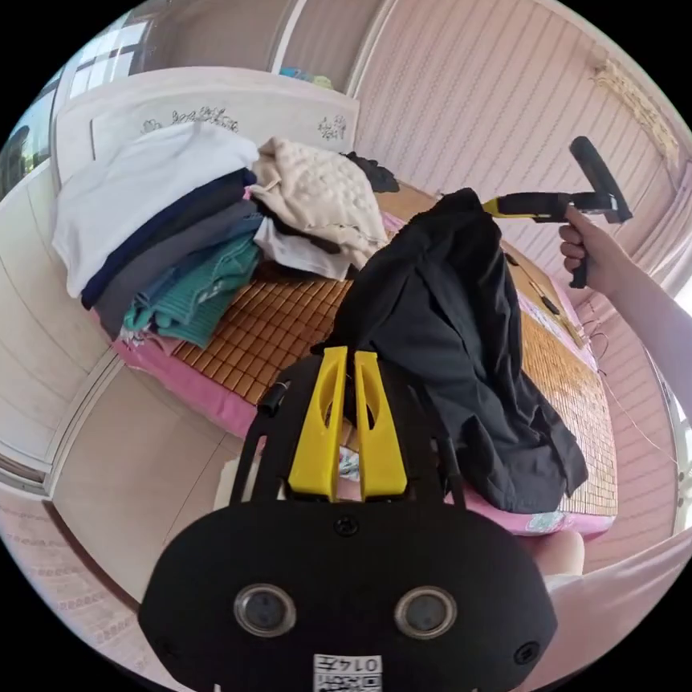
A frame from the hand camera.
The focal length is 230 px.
Checking the surface at (516, 276) against the surface at (224, 268), the farther from the camera turns out to be the surface at (516, 276).
The segment joining the surface at (516, 276) and the surface at (320, 172) has a length of 1462mm.
Between the surface at (382, 148) and the surface at (242, 323), the greater distance from the camera belongs to the surface at (382, 148).
The distance from the camera to the surface at (185, 353) is 419mm.
